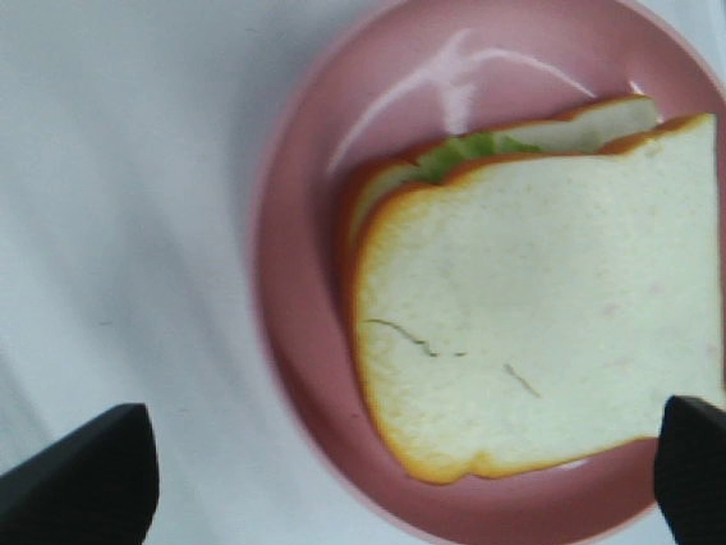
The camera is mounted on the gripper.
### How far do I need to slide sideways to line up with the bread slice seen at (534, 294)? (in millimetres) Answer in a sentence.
The left-right offset of the bread slice seen at (534, 294) with respect to the end effector is 45 millimetres to the right.

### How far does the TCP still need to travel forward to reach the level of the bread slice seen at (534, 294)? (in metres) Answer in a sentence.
Moving straight along its axis, the tool tip reaches the level of the bread slice seen at (534, 294) after 0.097 metres.

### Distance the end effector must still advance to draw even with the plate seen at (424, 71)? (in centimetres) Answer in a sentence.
The approach depth from the fingertips to the plate seen at (424, 71) is about 14.4 centimetres.

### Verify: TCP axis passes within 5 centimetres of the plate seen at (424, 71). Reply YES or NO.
NO

